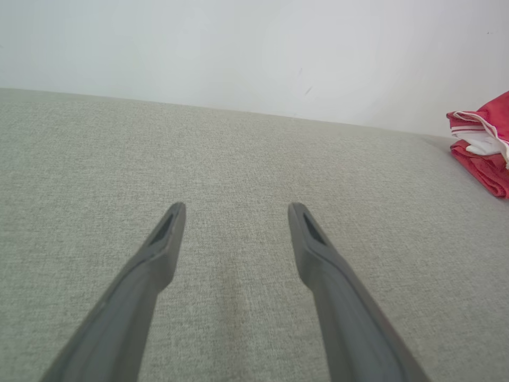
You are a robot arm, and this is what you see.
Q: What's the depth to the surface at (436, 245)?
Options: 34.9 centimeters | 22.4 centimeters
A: 22.4 centimeters
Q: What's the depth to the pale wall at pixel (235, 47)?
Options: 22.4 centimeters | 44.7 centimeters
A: 44.7 centimeters
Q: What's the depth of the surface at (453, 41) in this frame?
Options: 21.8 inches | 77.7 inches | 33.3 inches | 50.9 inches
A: 21.8 inches
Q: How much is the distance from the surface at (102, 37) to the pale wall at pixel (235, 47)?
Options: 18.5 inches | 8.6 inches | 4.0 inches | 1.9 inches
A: 8.6 inches
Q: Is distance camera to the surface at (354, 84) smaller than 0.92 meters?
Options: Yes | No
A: Yes
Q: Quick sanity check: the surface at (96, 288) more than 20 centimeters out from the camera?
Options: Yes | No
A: No
